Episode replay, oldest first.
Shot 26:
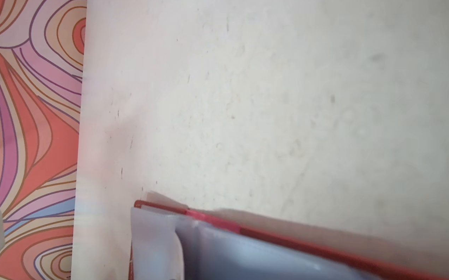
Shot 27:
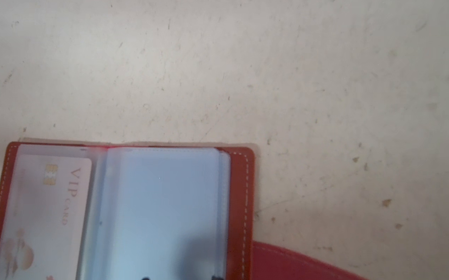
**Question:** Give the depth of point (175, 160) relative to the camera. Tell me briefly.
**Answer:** Approximately 119mm.

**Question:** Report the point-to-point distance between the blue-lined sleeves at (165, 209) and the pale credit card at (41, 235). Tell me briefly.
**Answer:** Somewhere around 77mm.

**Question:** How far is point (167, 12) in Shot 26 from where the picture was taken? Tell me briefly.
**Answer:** That's 164mm.

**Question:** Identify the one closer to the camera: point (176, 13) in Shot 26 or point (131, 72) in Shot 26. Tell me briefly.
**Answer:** Point (176, 13) in Shot 26 is nearer the lens.

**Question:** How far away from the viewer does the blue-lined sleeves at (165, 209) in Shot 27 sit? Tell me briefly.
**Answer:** Looks like 113mm.

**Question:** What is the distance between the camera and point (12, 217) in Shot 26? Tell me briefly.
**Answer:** That's 414mm.

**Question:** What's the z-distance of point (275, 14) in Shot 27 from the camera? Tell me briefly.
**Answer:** 143mm from the camera.

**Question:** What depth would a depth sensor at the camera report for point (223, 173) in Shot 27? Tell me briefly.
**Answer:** It's 116mm away.

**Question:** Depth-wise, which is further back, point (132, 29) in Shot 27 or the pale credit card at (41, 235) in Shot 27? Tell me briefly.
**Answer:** Point (132, 29) in Shot 27 lies farther out.

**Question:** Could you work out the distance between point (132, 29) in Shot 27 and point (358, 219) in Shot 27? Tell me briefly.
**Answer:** About 159mm.

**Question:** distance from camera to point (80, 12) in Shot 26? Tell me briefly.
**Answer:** Somewhere near 539mm.

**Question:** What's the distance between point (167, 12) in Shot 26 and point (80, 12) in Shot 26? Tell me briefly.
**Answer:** 531mm or so.

